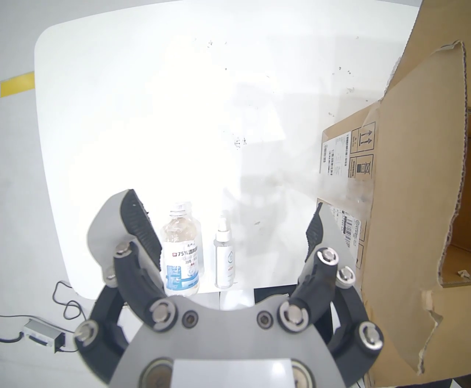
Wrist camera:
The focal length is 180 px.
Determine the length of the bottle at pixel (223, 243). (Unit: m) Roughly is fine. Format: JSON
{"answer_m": 0.14}

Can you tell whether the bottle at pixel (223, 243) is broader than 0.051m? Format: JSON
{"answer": false}

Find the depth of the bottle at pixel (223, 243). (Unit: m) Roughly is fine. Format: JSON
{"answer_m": 0.34}

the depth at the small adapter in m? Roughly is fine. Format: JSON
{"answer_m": 0.97}

